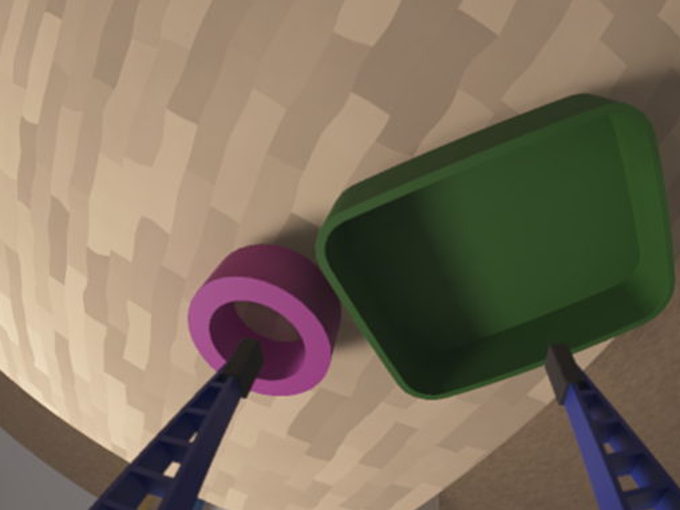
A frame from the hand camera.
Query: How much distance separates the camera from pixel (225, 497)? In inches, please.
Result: Close to 21.0 in.
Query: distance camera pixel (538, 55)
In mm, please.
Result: That's 203 mm.
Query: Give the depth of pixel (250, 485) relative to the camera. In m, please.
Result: About 0.495 m from the camera.
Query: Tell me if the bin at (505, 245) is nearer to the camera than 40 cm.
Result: yes
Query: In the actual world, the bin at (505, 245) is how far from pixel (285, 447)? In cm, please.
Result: Around 33.7 cm, point to point.
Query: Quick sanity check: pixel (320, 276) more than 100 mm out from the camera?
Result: yes
